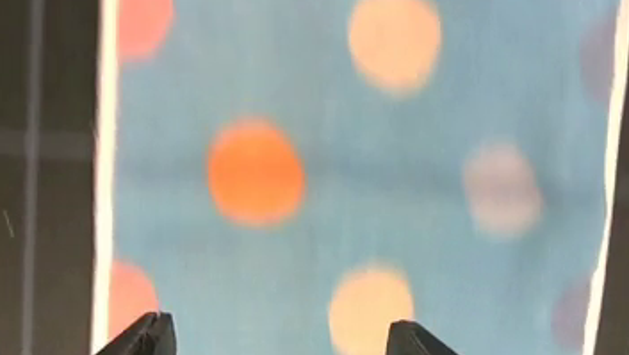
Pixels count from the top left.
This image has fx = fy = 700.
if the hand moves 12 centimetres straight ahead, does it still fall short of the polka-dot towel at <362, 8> Yes
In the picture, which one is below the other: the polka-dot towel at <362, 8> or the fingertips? The fingertips
